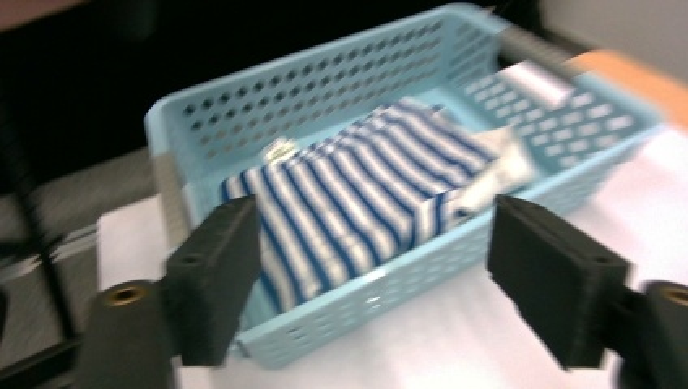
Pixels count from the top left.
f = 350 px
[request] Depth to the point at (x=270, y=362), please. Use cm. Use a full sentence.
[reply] Looking through the camera, the point at (x=270, y=362) is about 19.8 centimetres away.
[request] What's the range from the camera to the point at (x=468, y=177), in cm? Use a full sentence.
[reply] The estimated depth of the point at (x=468, y=177) from the camera is 25.9 centimetres.
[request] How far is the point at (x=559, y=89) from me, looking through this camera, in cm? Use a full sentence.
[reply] The depth of the point at (x=559, y=89) is 36.6 centimetres.
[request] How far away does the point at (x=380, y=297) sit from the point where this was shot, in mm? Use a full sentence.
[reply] Looking through the camera, the point at (x=380, y=297) is about 201 millimetres away.
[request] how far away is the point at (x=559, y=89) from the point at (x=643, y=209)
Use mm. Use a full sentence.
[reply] Taking depth into account, the point at (x=643, y=209) and the point at (x=559, y=89) are 157 millimetres apart.
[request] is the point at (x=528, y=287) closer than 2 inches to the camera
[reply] no
